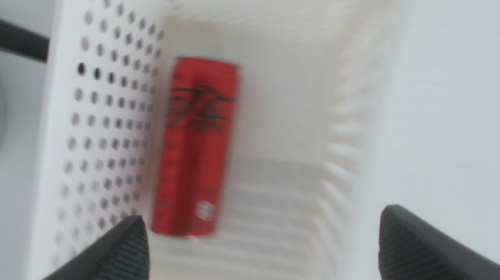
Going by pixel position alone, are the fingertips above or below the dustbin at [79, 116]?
The fingertips appear below the dustbin at [79, 116] in the picture.

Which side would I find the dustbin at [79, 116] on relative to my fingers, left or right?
Left, I think.

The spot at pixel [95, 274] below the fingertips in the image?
Yes.

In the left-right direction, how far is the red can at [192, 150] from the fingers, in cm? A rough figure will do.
5 centimeters to the left, approximately.

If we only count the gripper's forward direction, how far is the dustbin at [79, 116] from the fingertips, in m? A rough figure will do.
0.12 meters along the approach axis.

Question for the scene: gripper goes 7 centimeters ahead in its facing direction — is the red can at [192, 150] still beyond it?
yes

